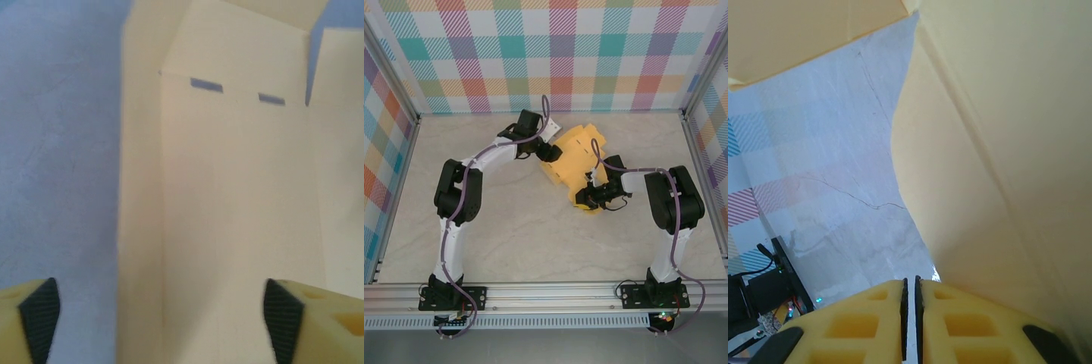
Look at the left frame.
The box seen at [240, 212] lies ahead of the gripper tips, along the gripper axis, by 9 cm.
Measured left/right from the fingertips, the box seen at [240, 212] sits 5 cm right.
